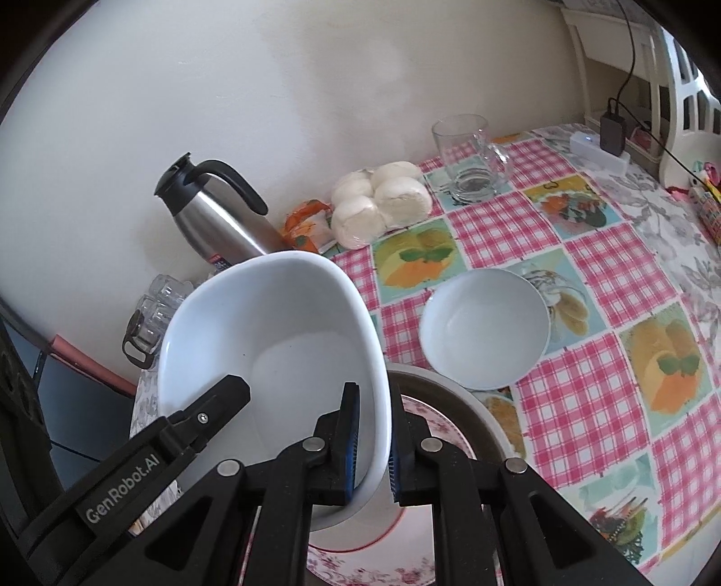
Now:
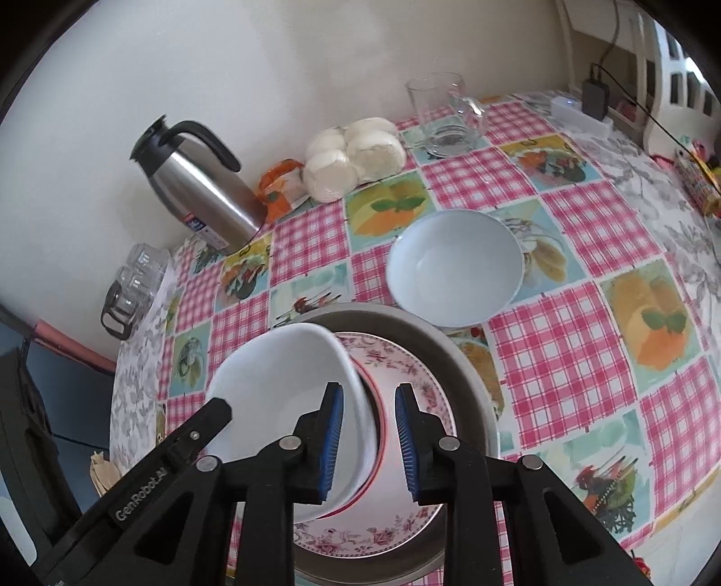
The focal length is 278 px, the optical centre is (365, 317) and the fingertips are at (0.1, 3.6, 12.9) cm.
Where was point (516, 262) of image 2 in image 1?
[542, 322]
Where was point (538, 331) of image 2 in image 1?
[560, 385]
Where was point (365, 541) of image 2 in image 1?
[394, 580]
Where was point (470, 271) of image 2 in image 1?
[498, 330]
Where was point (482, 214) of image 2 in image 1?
[509, 271]
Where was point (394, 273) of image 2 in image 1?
[426, 333]
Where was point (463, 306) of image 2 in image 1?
[493, 368]
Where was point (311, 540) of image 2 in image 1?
[341, 579]
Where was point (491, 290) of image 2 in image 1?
[519, 350]
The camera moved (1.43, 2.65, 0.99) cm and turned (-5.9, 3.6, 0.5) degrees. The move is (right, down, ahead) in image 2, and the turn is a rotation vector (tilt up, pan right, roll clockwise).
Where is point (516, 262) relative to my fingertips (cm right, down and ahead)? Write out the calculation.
Match in image 1: (542, 322)
Lens distortion: too large to triangulate
Depth ≈ 19.1 cm
Right of the camera ≈ 11.8 cm
Down from the camera ≈ -4.3 cm
Offset = (right, down, depth) − fingertips = (11.8, -4.3, 19.1) − (0.1, 3.6, 12.9) = (11.7, -7.9, 6.2) cm
Between the fingers? no
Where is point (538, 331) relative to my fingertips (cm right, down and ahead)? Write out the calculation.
Match in image 1: (560, 385)
Lens distortion: too large to triangulate
Depth ≈ 20.8 cm
Right of the camera ≈ 15.1 cm
Down from the camera ≈ 1.2 cm
Offset = (right, down, depth) − fingertips = (15.1, 1.2, 20.8) − (0.1, 3.6, 12.9) = (15.0, -2.4, 7.9) cm
Between the fingers? no
